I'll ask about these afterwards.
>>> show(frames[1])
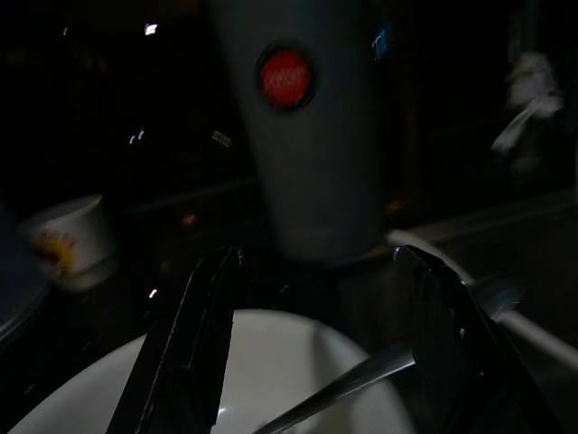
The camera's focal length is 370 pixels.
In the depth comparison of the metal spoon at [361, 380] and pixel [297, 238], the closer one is the metal spoon at [361, 380].
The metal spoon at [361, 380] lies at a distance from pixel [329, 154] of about 19.5 centimetres.
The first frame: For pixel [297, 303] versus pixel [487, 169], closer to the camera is pixel [297, 303].
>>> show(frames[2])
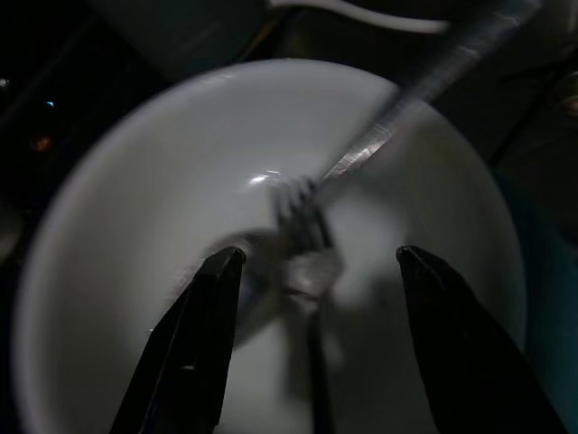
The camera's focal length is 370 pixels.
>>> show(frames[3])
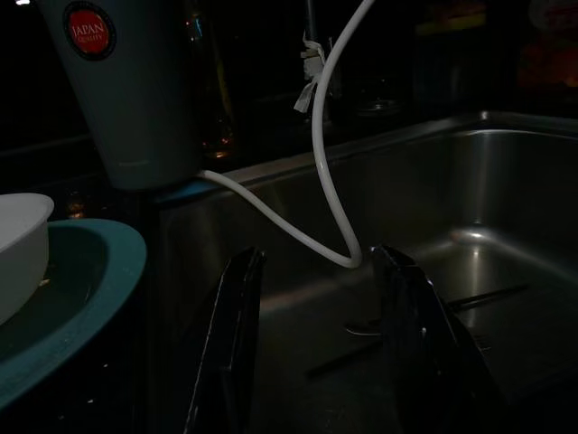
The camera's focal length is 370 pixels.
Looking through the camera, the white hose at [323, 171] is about 35.0 centimetres away.
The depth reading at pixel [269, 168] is 48.0 centimetres.
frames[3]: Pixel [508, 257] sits 54.7 centimetres from the camera.
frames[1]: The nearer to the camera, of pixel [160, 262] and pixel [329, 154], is pixel [329, 154].
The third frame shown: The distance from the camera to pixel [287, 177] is 47.9 centimetres.
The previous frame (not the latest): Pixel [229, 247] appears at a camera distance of 10.1 centimetres.
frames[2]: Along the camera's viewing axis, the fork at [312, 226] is 13.4 centimetres out.
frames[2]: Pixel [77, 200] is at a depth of 12.4 centimetres.
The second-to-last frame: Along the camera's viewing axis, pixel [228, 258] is 9.4 centimetres out.
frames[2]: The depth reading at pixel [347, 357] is 12.8 centimetres.
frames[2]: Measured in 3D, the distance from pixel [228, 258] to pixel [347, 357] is 6.2 centimetres.
